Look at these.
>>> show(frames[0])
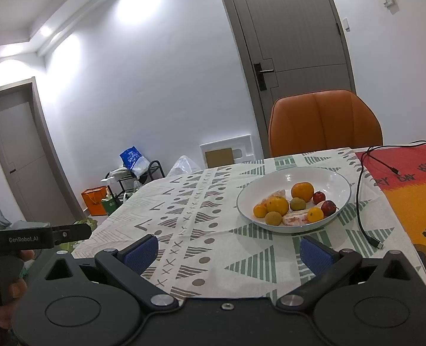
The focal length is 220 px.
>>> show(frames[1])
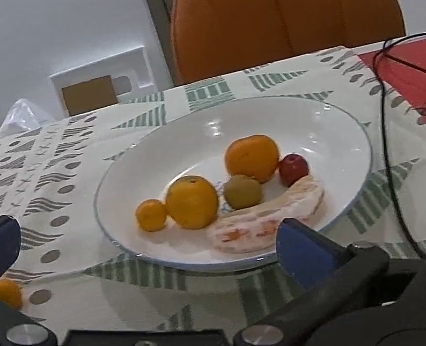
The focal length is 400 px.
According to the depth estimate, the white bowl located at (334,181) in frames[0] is 0.37 metres from the camera.
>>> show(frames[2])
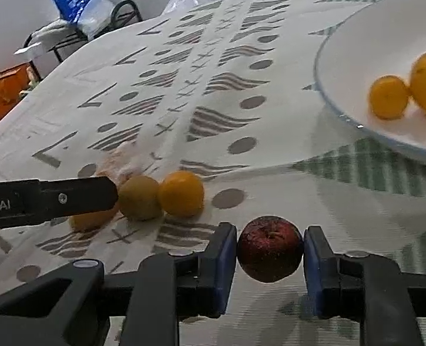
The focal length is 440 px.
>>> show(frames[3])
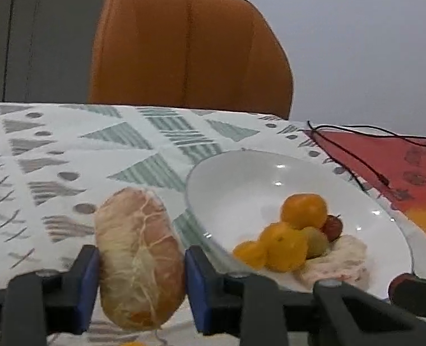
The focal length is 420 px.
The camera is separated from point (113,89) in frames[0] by 2.00 metres.
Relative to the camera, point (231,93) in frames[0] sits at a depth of 1.76 metres.
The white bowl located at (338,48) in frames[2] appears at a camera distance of 0.26 metres.
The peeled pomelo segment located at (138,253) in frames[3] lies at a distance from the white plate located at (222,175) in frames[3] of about 0.26 metres.
